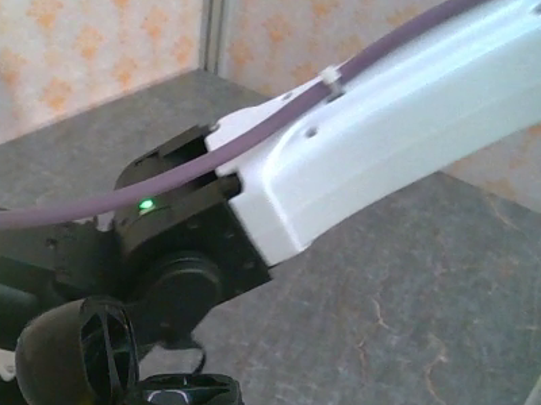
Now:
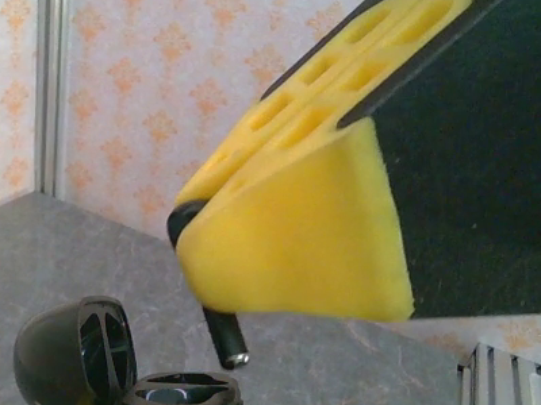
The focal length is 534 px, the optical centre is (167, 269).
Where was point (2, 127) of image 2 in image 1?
[172, 4]
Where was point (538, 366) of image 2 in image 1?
out of view
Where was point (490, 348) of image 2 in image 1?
out of view
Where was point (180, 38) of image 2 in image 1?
out of view
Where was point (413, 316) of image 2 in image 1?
moved
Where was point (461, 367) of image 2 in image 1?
out of view
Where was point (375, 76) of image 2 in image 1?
out of view
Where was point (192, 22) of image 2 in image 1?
out of view
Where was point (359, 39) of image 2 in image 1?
out of view
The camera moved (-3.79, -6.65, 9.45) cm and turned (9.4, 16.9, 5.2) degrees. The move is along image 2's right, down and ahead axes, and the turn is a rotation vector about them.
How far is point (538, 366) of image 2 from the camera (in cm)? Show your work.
Match in image 1: out of view, so can't triangulate
Depth ~ 69.5 cm
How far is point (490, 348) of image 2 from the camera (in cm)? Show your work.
Match in image 1: out of view, so can't triangulate
Depth ~ 71.5 cm
